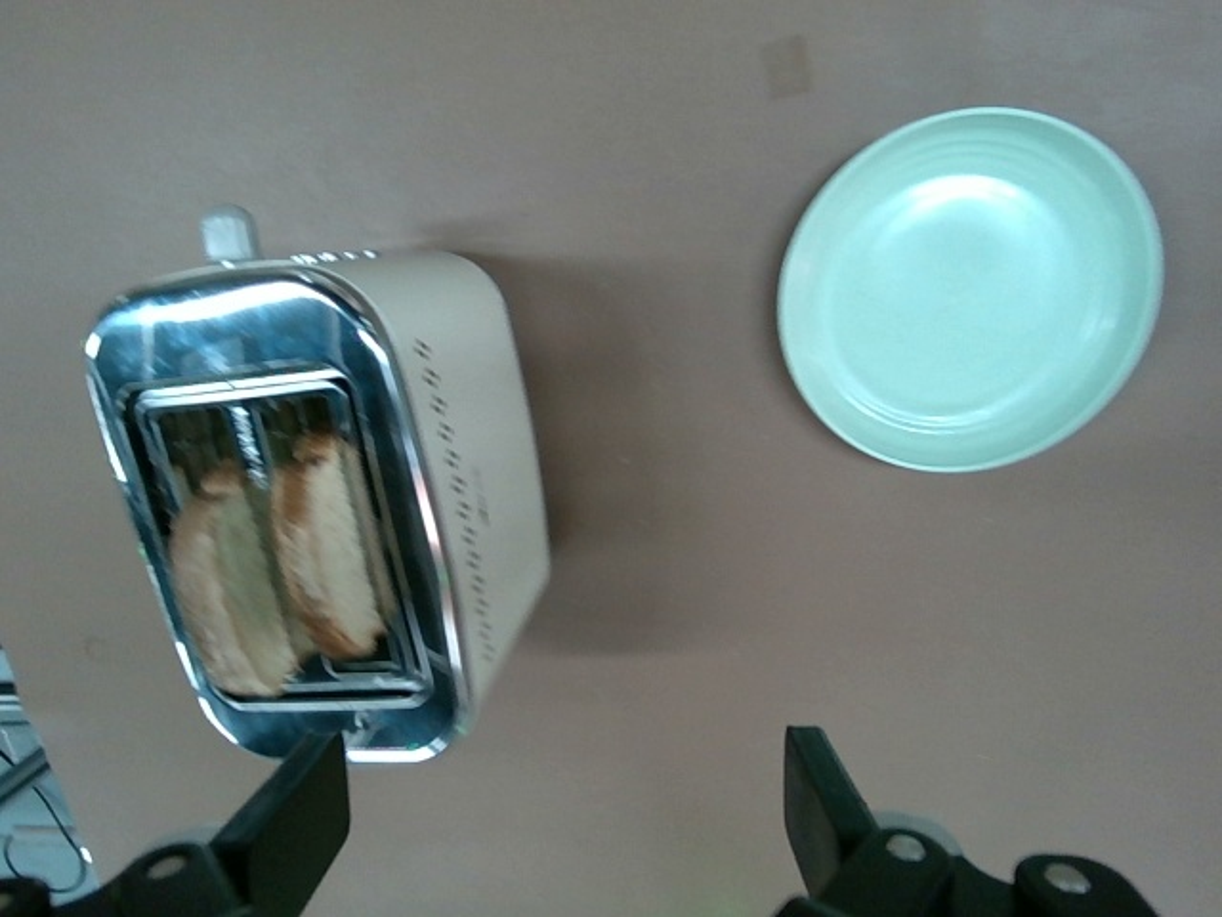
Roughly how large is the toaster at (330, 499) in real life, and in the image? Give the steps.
True size: about 24.4 cm
Edges: (277, 260), (390, 761)
Apparent size = sqrt((390 - 277)^2 + (761 - 260)^2) = 514 px
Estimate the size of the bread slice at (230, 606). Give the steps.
True size: about 9.4 cm
Edges: (197, 492), (257, 695)
Apparent size = sqrt((257 - 197)^2 + (695 - 492)^2) = 212 px
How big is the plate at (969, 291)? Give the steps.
True size: about 20.2 cm
Edges: (779, 290), (1159, 290)
Apparent size = 1159 - 779 = 380 px
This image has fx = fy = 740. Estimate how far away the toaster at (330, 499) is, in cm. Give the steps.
Distance from the camera = focal length * true size / apparent size = 740 * 24.4 / 514 = 35.1 cm
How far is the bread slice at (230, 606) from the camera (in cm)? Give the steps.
Distance from the camera = focal length * true size / apparent size = 740 * 9.4 / 212 = 32.8 cm
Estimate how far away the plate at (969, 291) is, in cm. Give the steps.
Distance from the camera = focal length * true size / apparent size = 740 * 20.2 / 380 = 39.3 cm
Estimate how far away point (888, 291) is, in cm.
43.0
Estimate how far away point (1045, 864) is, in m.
0.10
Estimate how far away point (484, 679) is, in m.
0.38
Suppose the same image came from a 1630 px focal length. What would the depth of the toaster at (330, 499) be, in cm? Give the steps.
Distance from the camera = focal length * true size / apparent size = 1630 * 24.4 / 514 = 77.4 cm
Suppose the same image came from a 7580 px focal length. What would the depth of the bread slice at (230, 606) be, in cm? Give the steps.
Distance from the camera = focal length * true size / apparent size = 7580 * 9.4 / 212 = 336.1 cm
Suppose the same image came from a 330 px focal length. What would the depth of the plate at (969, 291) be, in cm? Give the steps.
Distance from the camera = focal length * true size / apparent size = 330 * 20.2 / 380 = 17.5 cm
